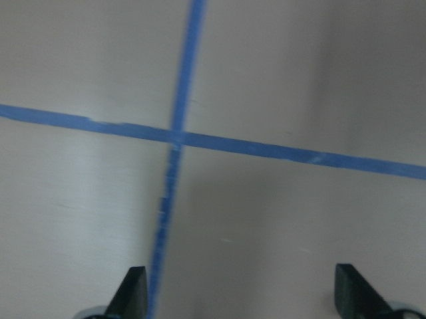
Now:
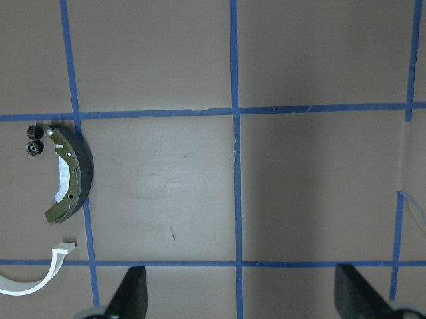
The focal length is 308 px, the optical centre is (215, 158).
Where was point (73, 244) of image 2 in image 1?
out of view
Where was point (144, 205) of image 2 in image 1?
out of view
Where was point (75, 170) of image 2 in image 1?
out of view
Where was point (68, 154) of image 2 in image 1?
out of view
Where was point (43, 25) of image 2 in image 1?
out of view
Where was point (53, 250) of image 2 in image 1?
out of view
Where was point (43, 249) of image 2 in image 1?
out of view
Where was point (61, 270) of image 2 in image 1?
out of view
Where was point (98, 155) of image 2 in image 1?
out of view
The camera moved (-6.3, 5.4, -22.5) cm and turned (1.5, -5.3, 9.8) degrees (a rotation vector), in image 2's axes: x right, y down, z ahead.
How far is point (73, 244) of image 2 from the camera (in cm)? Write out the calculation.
Same point in image 1: out of view, so can't triangulate
Estimated depth ≈ 49.9 cm
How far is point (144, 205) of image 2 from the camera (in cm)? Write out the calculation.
Same point in image 1: out of view, so can't triangulate
Estimated depth ≈ 48.2 cm
